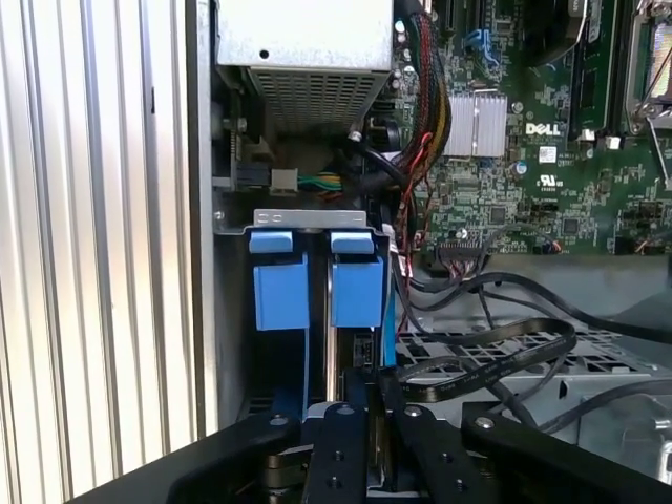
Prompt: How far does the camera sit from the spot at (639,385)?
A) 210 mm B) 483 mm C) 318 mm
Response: A)

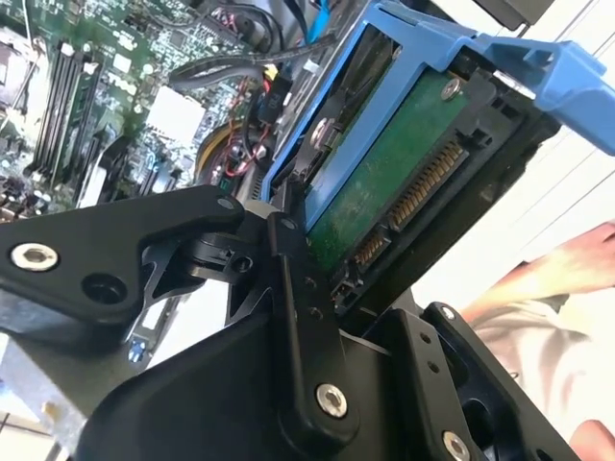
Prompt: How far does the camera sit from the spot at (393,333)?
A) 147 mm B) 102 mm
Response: B)

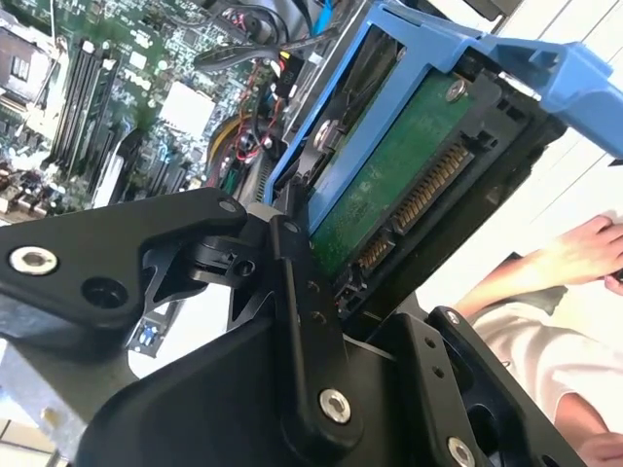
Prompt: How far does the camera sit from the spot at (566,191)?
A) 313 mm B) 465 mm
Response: B)

